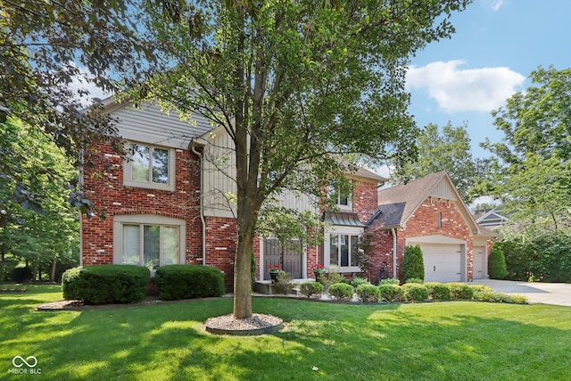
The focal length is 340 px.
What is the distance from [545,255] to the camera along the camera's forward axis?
65.9 feet

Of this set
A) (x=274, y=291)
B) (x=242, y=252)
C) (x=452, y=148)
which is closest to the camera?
(x=242, y=252)

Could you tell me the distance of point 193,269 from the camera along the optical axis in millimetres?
10797

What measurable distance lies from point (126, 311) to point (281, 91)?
6.51 metres

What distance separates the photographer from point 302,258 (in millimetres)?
15125

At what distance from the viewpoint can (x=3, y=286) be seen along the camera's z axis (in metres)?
15.8

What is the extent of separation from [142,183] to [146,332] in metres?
6.22

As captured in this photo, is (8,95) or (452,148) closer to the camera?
(8,95)

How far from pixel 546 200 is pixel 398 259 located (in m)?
8.65

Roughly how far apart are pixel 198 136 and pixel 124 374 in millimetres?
9020

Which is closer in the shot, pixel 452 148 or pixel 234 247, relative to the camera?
pixel 234 247

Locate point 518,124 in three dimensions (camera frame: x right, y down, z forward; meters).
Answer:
(16.34, -4.62, 23.83)

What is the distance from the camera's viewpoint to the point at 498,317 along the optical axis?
854 cm

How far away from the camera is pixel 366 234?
1692cm

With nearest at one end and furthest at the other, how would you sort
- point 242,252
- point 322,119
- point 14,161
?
point 14,161 → point 322,119 → point 242,252

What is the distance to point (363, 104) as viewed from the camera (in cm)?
671

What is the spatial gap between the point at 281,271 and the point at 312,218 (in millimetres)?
3859

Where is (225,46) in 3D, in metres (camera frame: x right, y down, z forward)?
(-1.16, -2.76, 6.53)

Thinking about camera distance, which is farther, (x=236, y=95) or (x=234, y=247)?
(x=234, y=247)

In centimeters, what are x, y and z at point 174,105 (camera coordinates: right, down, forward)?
(-251, -191, 768)

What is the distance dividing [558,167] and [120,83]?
2109cm

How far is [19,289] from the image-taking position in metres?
14.4

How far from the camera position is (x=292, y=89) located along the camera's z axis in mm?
6250
